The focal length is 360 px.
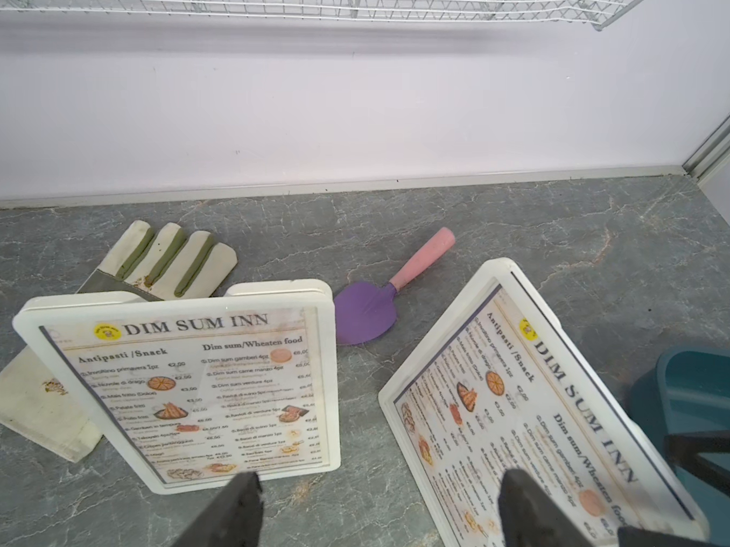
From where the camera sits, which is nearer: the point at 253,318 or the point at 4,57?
the point at 253,318

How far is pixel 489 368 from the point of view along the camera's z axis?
243mm

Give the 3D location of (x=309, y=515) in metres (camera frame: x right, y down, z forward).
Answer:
(-0.051, 0.210, 0.329)

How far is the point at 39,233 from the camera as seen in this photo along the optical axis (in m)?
0.48

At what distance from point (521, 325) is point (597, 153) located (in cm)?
55.1

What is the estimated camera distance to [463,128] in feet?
1.76

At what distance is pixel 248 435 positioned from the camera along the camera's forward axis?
0.947ft

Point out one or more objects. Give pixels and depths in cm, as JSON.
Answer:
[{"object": "pink handle", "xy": [425, 258], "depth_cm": 46.8}, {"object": "pale work glove", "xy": [164, 259], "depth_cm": 46.0}]

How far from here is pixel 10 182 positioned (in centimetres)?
50.2

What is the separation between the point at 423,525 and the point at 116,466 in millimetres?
294

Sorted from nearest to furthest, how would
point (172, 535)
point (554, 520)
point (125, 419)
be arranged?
point (554, 520), point (125, 419), point (172, 535)

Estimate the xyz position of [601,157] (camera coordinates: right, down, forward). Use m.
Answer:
(0.411, -0.188, 0.629)

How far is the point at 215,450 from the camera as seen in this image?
29.5 cm

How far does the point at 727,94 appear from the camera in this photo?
57.1 cm

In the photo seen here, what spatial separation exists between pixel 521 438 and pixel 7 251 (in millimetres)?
605

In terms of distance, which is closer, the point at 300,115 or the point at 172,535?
the point at 172,535

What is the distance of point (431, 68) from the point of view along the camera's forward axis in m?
0.46

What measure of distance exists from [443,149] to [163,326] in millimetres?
472
